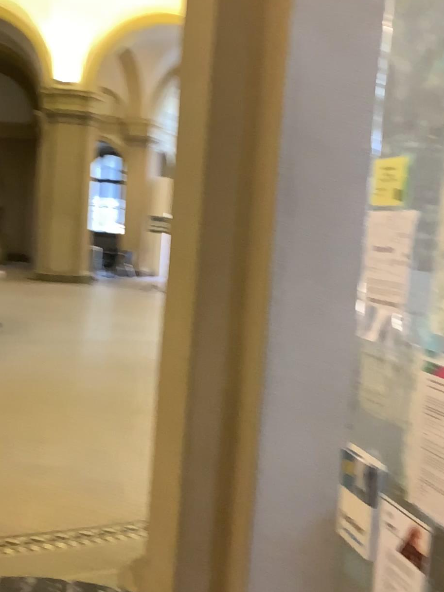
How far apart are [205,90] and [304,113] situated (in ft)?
1.17

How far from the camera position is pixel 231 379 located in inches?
101

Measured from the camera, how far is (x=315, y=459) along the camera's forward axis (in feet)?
8.11

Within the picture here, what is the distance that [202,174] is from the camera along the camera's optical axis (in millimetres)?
2537

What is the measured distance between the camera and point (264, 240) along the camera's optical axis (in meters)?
2.43

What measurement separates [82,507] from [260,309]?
229 cm

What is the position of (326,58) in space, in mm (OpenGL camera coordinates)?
(318, 724, -2362)

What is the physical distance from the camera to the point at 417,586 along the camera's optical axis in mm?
1558

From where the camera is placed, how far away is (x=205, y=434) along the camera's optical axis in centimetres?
258

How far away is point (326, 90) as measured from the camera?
93.4 inches

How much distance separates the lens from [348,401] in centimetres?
246

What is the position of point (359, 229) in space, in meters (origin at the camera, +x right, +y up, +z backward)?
(0.43, 0.21, -2.44)

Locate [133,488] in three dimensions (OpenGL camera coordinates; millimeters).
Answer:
(-514, -1116, -4502)

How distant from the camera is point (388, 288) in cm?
175

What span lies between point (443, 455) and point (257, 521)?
3.61 feet
